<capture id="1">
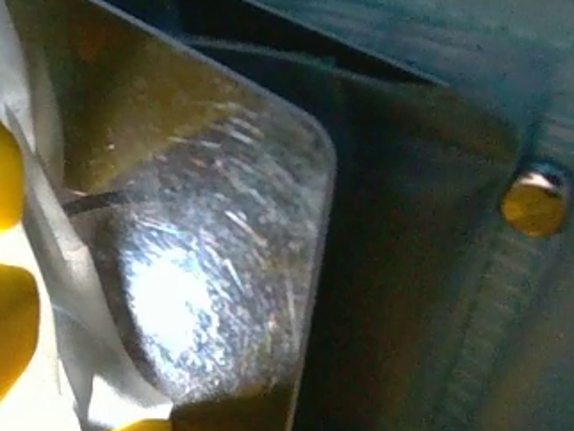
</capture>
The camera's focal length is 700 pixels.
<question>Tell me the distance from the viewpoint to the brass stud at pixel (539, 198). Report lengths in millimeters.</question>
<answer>It's roughly 63 mm from the lens.</answer>
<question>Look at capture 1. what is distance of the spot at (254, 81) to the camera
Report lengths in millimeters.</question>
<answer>Somewhere near 69 mm.</answer>
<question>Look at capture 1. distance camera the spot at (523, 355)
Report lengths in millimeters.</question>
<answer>About 71 mm.</answer>
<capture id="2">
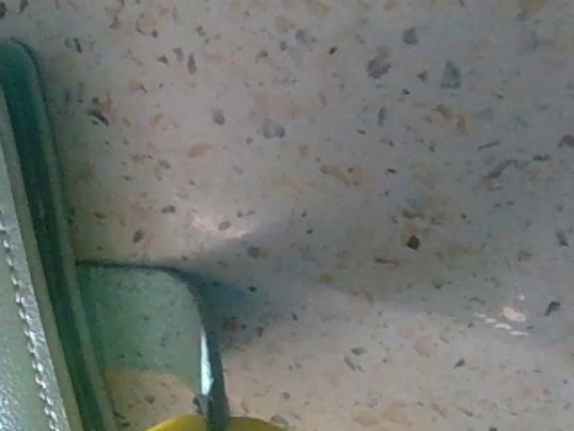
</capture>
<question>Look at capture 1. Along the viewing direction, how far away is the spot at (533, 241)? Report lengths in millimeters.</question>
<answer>The depth is 65 mm.</answer>
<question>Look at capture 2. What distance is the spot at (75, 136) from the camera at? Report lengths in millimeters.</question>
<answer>115 mm or so.</answer>
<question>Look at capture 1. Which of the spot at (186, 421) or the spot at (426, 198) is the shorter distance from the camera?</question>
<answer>Closer: the spot at (426, 198)</answer>
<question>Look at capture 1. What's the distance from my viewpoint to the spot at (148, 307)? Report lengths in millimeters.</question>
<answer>Roughly 87 mm from the viewpoint.</answer>
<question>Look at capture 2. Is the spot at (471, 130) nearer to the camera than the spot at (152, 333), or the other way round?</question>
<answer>The spot at (471, 130), I think.</answer>
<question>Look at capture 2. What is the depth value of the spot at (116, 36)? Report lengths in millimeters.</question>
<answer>107 mm, roughly.</answer>
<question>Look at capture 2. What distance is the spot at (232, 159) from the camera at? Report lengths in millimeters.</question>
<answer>Maybe 110 mm.</answer>
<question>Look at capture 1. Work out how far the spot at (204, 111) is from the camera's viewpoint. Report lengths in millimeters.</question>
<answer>The depth is 68 mm.</answer>
